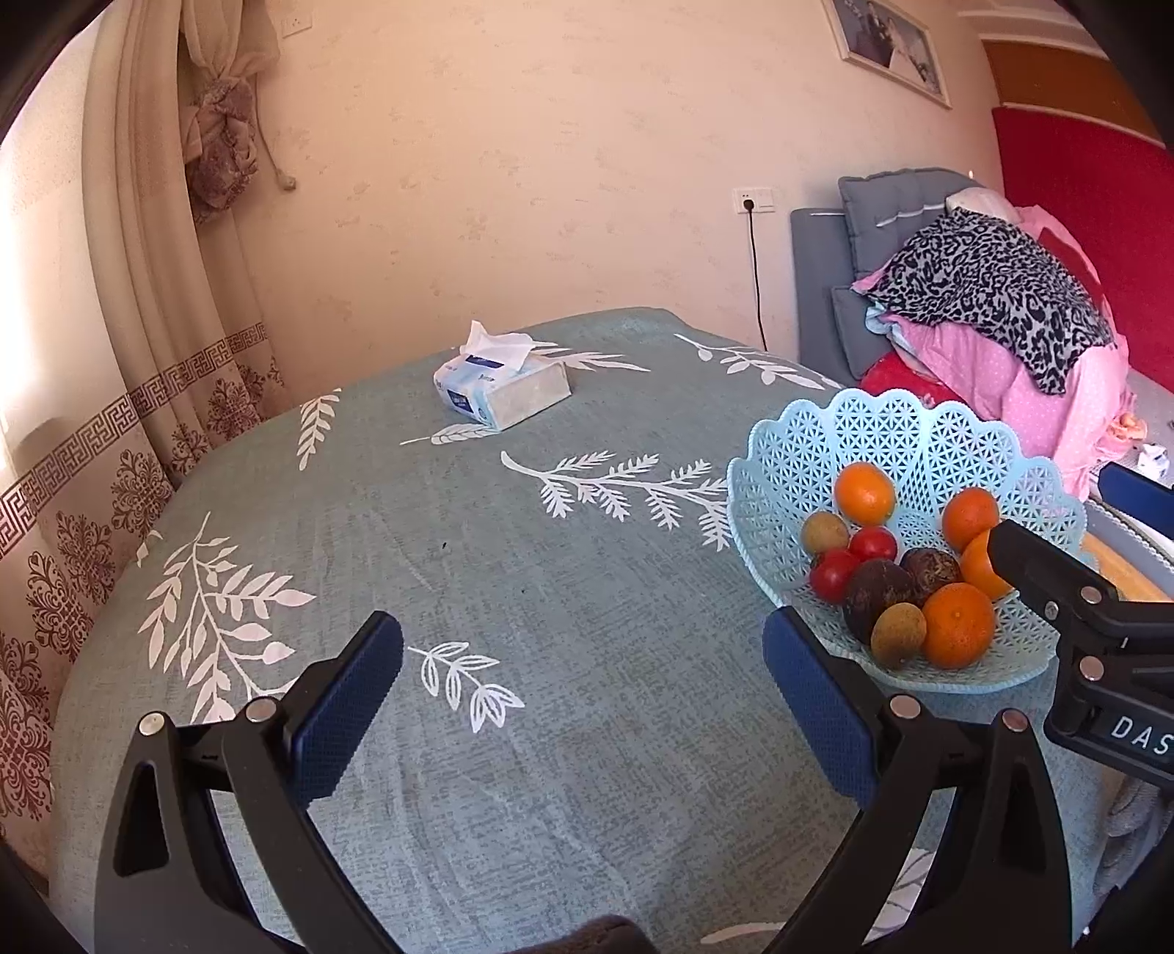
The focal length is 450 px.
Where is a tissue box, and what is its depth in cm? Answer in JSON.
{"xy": [475, 385], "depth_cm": 41.1}
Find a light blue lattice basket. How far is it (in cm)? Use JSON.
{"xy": [939, 452], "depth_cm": 22.9}
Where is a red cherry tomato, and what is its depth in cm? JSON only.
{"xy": [829, 577], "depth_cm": 19.0}
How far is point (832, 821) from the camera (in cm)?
11.3
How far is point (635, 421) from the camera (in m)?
0.391
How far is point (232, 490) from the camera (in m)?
0.425
